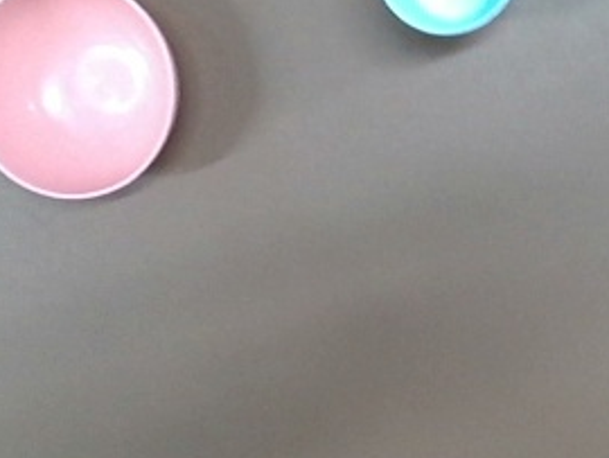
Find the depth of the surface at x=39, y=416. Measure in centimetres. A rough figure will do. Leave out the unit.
64
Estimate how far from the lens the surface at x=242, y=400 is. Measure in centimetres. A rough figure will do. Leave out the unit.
60
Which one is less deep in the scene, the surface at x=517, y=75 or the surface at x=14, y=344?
surface at x=517, y=75
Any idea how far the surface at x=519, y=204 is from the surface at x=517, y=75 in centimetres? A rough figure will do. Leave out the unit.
8
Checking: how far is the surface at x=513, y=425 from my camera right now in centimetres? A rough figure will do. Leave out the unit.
57
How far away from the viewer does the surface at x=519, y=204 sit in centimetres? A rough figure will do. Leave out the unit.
54
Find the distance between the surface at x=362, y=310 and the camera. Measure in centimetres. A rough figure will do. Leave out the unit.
58
